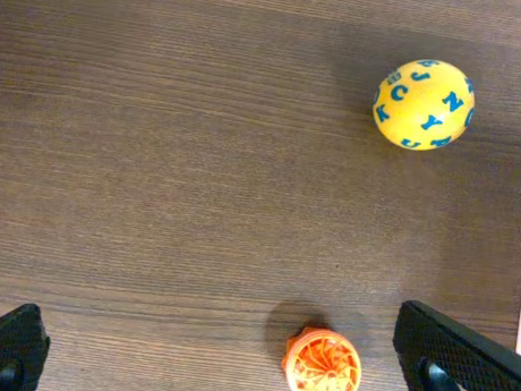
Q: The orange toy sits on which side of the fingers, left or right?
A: right
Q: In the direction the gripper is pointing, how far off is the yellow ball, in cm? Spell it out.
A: eighteen centimetres
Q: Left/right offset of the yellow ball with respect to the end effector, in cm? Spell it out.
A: thirteen centimetres right
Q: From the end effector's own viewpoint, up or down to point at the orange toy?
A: down
